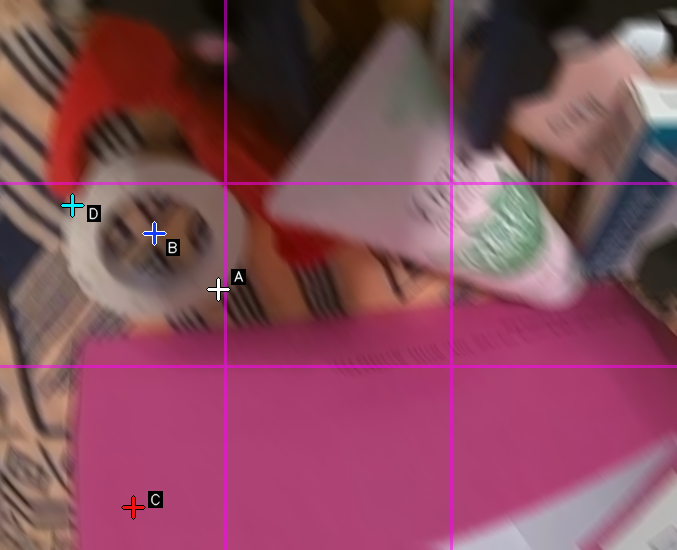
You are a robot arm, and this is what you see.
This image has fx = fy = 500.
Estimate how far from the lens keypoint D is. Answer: 13.0 centimeters
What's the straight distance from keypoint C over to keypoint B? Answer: 8.5 centimeters
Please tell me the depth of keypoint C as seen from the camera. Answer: 12.1 centimeters
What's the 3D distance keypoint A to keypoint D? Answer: 5.7 centimeters
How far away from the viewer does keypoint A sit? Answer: 16.6 centimeters
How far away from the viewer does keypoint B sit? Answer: 15.6 centimeters
